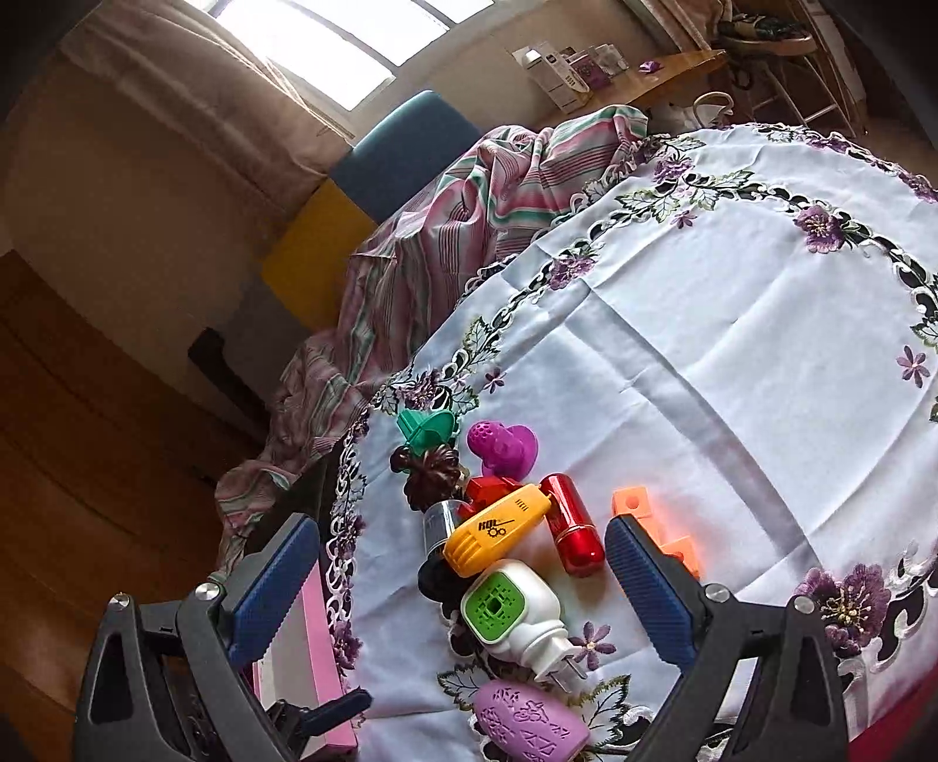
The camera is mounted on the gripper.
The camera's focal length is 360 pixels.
Is the red cylinder at pixel (578,543)'s pixel column index in the image lower than the brown figurine's?
Answer: No
Would the brown figurine lead if the red cylinder at pixel (578,543) and the brown figurine got reeled in toward the camera together?
Answer: No
Which way would a fan aimed from the red cylinder at pixel (578,543) at the brown figurine push the air, left or right as seen by the camera?
Answer: Left
